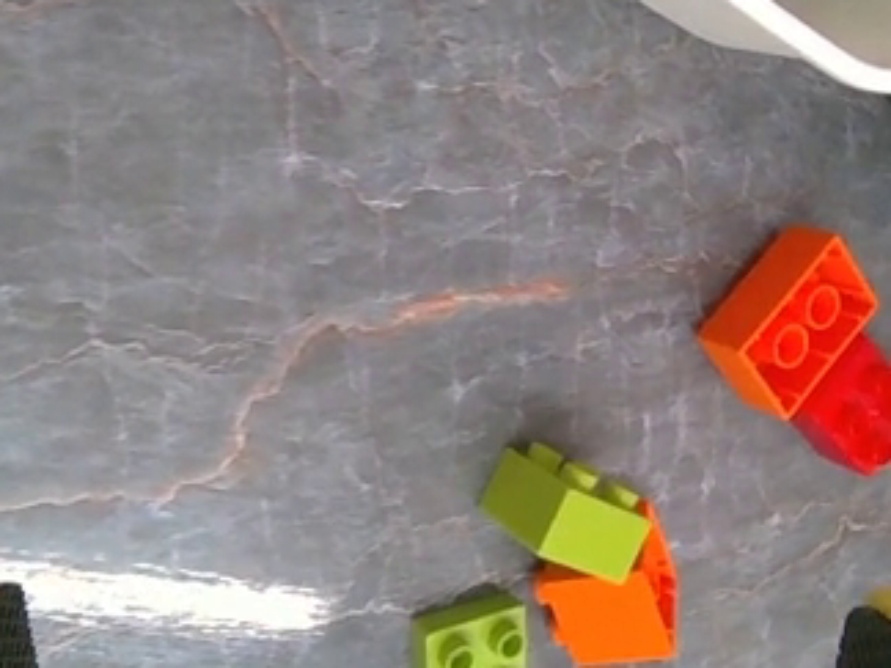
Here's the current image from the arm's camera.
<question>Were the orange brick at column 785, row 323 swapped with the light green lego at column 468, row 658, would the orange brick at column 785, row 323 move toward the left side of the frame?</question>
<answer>Yes</answer>
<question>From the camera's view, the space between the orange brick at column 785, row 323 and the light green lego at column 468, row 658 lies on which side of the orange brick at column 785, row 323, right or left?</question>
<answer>Left</answer>
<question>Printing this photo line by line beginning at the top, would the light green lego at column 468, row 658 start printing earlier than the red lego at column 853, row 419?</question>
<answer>No</answer>
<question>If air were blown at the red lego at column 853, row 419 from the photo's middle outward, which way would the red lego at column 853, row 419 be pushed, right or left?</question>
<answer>Right</answer>
